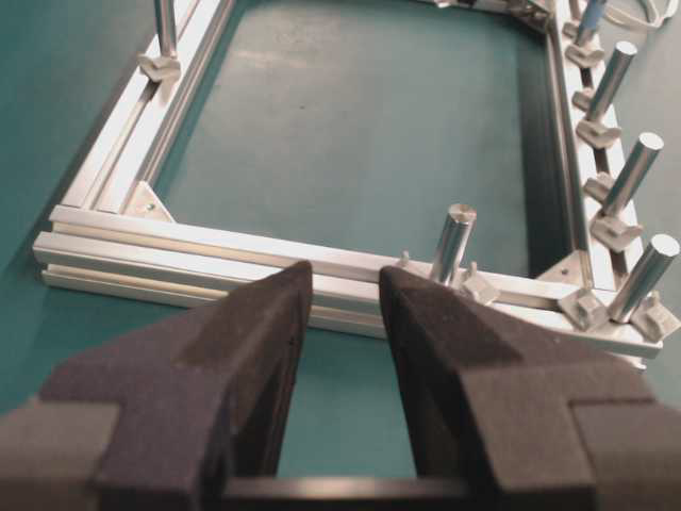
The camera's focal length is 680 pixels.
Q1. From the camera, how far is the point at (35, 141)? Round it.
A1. About 41 cm

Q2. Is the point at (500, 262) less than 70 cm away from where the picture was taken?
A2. Yes

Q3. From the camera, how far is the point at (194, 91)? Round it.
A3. About 45 cm

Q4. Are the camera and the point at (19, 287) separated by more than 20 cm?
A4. Yes

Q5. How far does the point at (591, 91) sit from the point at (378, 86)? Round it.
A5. About 14 cm

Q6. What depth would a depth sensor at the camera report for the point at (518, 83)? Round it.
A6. About 49 cm

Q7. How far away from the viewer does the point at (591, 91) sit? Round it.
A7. About 43 cm

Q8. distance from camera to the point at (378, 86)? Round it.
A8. About 47 cm

